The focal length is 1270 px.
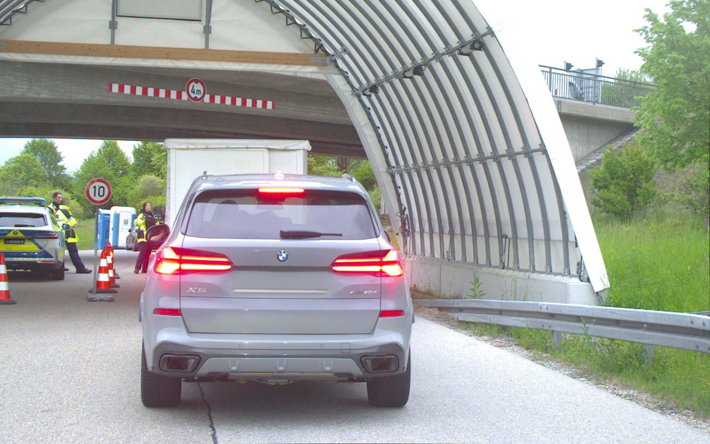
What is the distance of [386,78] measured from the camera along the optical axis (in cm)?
2452

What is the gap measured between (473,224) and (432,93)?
2430 millimetres

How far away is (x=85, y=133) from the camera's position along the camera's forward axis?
47994mm

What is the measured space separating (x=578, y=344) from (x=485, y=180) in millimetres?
7753

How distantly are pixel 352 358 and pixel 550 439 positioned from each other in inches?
56.5

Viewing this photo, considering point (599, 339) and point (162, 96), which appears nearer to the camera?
point (599, 339)

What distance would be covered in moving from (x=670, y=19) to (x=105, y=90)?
17311mm

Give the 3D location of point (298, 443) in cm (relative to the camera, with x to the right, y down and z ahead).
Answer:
(-35, 144, 817)

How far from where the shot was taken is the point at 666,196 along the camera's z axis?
1389 inches

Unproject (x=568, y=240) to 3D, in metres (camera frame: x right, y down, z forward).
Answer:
(3.10, 0.33, 18.22)

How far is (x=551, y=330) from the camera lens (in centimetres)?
1404

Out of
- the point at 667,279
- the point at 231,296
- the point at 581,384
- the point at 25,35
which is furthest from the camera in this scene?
the point at 25,35

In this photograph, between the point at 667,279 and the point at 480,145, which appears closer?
the point at 667,279

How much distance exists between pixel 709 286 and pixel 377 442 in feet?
25.0

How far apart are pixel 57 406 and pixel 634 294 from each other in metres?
9.19

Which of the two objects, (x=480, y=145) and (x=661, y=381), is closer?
(x=661, y=381)

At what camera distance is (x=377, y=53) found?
2417cm

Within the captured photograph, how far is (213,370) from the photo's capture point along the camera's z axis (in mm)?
8477

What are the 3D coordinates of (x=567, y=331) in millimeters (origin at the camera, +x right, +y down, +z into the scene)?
(2292, 1205, 13533)

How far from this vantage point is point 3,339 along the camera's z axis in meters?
14.1

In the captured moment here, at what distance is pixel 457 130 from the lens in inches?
861

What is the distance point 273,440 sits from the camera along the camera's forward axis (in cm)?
838

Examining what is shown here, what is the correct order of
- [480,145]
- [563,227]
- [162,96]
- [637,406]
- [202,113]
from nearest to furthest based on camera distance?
[637,406]
[563,227]
[480,145]
[162,96]
[202,113]
